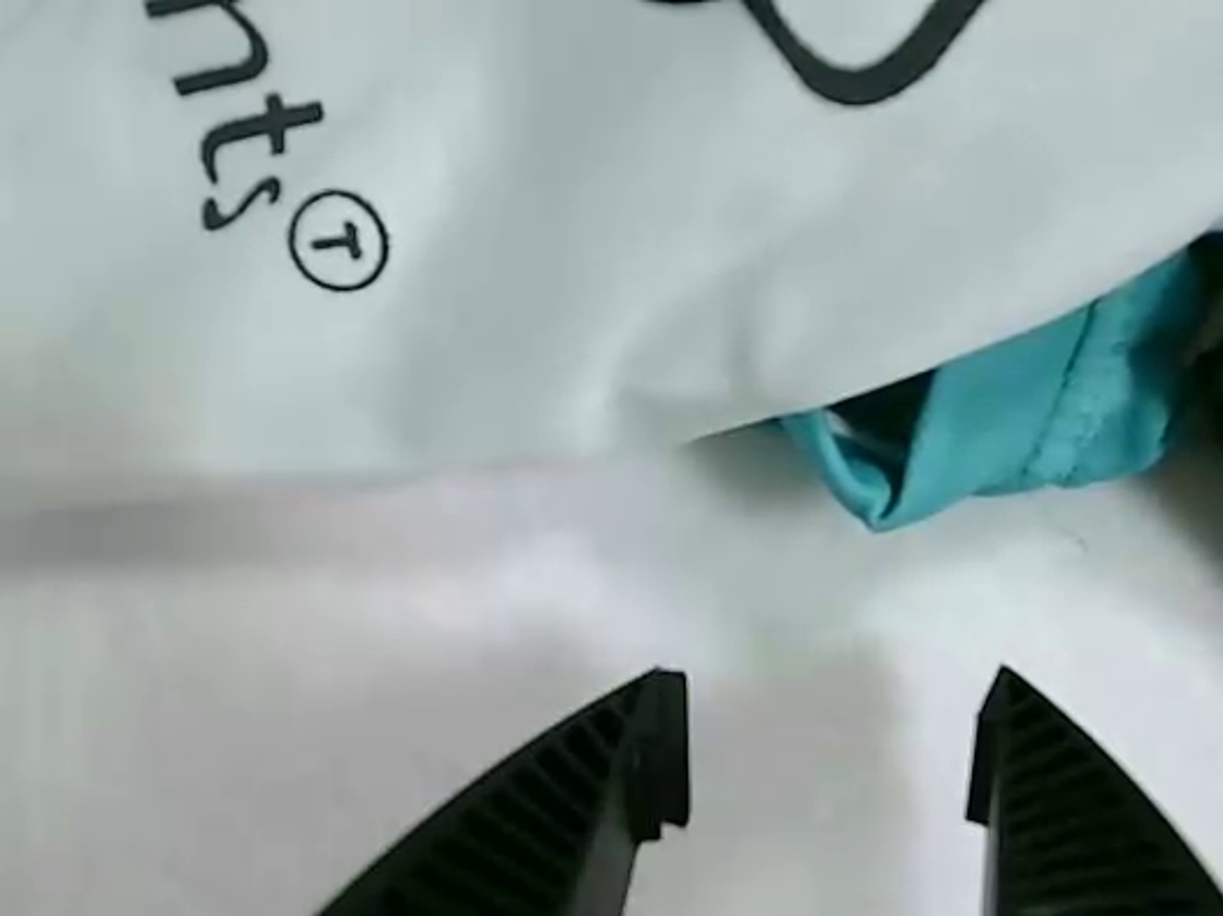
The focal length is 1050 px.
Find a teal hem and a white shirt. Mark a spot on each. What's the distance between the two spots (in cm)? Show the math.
Teal hem: at (996, 419), depth: about 14.4 cm
White shirt: at (696, 210), depth: about 13.7 cm
Gap in the image plane: about 4.9 cm
Depth gap = 14.4 - 13.7 = 0.7 cm
Total distance = sqrt(gap in the image plane^2 + depth gap^2) = sqrt(4.9^2 + 0.7^2) = 4.9 cm
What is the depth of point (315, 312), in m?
0.152
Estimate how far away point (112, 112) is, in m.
0.159
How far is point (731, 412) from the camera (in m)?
0.146
